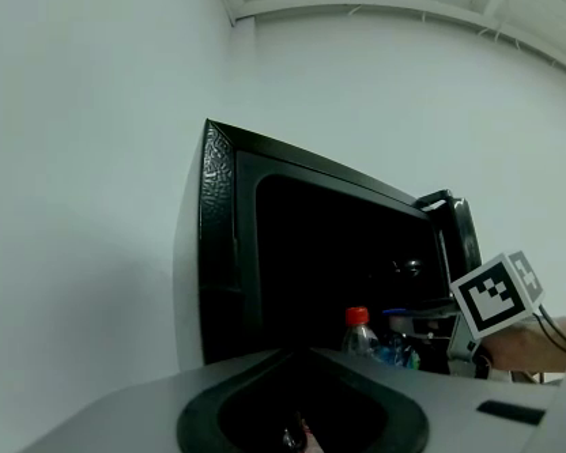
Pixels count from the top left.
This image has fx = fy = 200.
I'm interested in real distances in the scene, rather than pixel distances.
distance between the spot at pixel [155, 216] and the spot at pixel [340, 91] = 981 millimeters
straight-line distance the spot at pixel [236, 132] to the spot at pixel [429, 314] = 283 millimeters
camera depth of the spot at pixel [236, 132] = 133 millimeters
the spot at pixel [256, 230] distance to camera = 129 millimeters
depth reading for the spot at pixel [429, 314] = 206 millimeters
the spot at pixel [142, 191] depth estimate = 386 millimeters
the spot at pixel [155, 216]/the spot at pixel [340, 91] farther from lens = The spot at pixel [340, 91]
